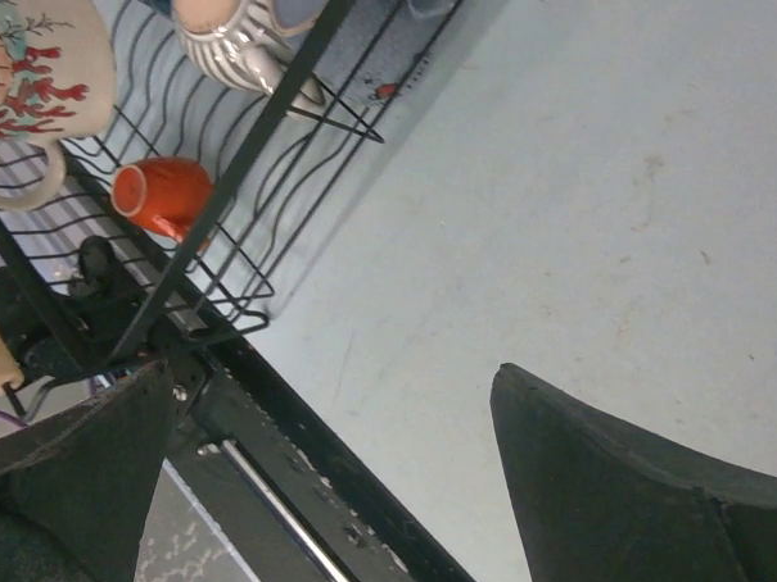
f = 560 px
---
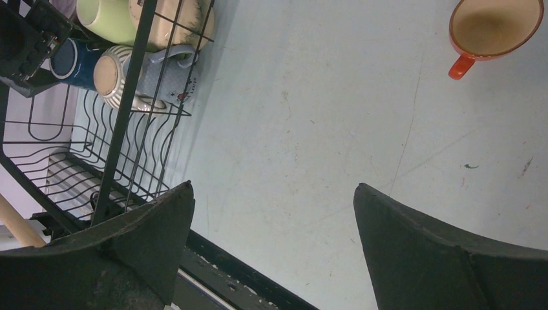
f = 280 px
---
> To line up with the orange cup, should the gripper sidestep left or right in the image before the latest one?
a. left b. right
a
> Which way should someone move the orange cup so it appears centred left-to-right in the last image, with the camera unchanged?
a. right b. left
b
